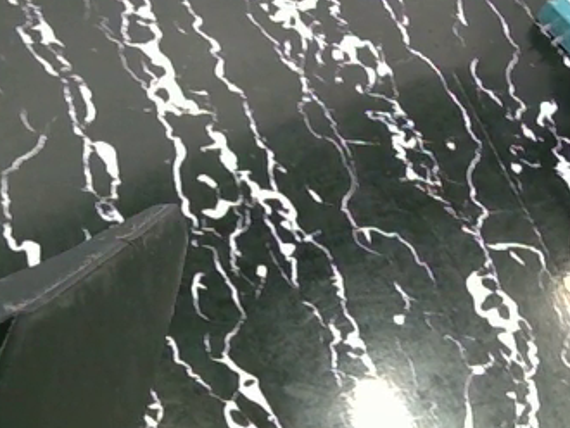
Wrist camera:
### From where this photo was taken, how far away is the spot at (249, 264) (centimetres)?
42.9 cm.

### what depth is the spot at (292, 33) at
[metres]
0.477 m, roughly.

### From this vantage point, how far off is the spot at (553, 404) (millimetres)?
That's 410 mm.

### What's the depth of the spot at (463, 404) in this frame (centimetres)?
Somewhere near 40.8 cm.

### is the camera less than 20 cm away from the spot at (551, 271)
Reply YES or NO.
NO

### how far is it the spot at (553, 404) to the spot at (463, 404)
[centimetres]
About 5.8 cm, straight-line.

